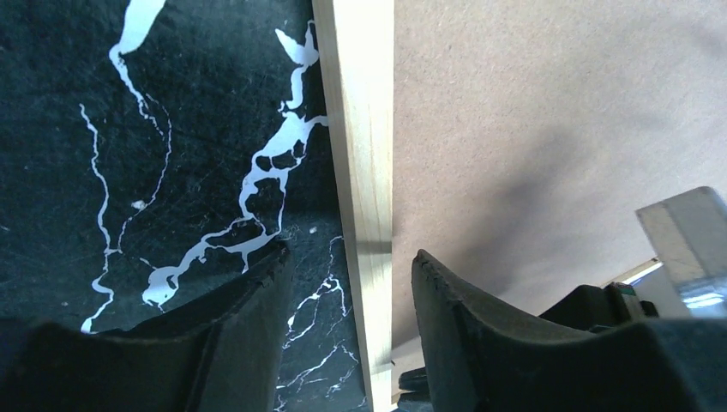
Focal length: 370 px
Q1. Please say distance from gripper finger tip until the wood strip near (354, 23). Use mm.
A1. 86 millimetres

